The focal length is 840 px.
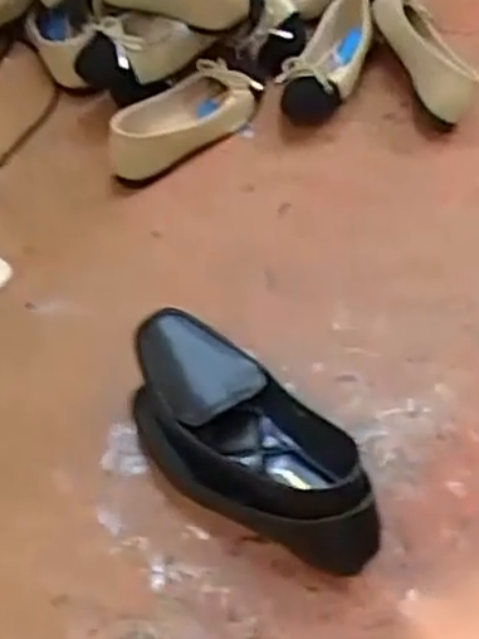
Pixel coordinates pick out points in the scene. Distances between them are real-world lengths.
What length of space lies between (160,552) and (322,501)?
0.14m

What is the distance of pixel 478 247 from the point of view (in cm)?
82.6

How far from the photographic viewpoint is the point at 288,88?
0.94m

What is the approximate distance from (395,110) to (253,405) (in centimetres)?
44.3

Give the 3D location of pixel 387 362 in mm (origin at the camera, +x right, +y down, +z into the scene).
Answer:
(133, 39, 744)

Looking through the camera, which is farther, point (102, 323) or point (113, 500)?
point (102, 323)

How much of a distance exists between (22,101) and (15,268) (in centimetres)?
28.9

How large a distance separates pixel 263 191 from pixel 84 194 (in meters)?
0.19

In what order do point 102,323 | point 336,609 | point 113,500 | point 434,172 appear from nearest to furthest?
point 336,609, point 113,500, point 102,323, point 434,172

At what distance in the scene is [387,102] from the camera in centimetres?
94.9

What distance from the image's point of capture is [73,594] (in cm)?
62.4

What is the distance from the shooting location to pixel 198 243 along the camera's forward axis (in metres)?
0.85

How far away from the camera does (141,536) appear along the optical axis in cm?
64.6

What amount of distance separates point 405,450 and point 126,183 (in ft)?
1.36

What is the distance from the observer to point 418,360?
744 mm

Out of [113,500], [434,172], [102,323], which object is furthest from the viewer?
[434,172]

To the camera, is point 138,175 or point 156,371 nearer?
point 156,371

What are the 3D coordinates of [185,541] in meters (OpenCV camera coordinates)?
(-0.041, 0.170, 0.643)

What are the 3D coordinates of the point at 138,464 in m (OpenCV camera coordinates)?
(-0.081, 0.117, 0.680)

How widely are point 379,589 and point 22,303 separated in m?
0.41

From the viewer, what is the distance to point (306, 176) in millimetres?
902

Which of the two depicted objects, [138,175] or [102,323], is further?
[138,175]

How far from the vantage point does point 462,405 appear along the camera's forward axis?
717mm
